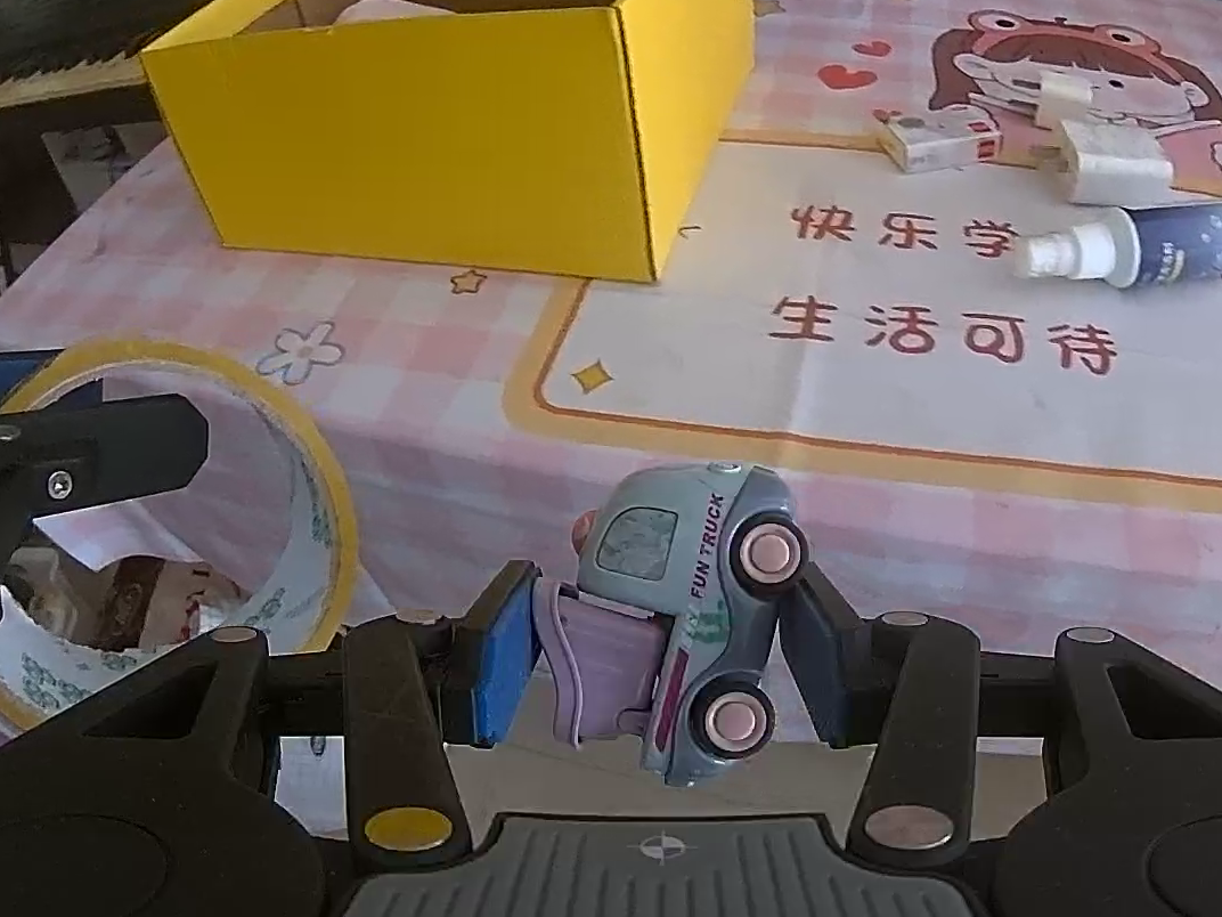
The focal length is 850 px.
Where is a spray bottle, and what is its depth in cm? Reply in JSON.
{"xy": [1146, 241], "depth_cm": 28.9}
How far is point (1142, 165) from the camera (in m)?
0.33
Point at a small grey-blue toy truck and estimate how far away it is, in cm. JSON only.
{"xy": [690, 614], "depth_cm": 12.6}
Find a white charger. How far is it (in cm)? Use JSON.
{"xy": [1104, 157], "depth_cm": 33.3}
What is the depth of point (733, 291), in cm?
32.8
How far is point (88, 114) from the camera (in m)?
0.63
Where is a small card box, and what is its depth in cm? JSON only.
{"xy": [941, 138], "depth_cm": 37.1}
